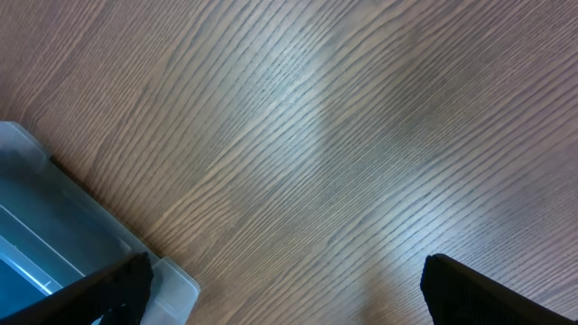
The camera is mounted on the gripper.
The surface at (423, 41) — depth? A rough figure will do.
0.28 m

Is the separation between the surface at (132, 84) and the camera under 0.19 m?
no

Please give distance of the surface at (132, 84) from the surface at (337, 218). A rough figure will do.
0.29 m

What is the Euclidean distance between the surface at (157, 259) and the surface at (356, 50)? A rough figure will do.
0.37 m

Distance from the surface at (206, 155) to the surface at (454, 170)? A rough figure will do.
0.28 m

